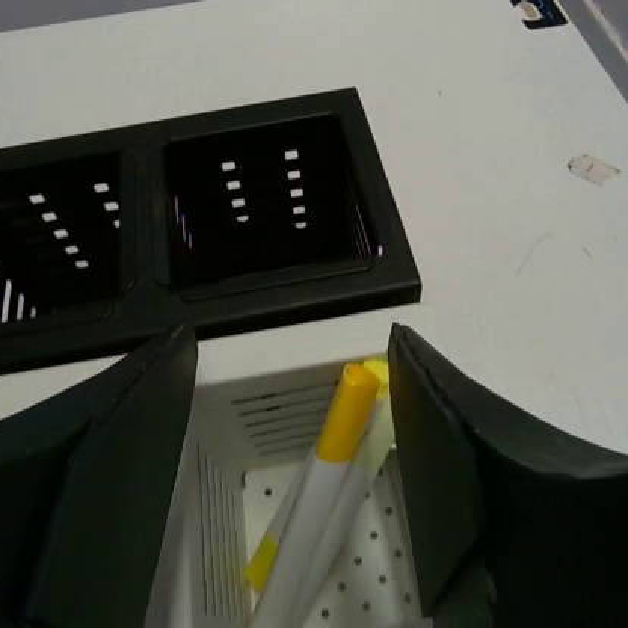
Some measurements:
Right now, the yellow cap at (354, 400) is 4.1cm from the gripper tips.
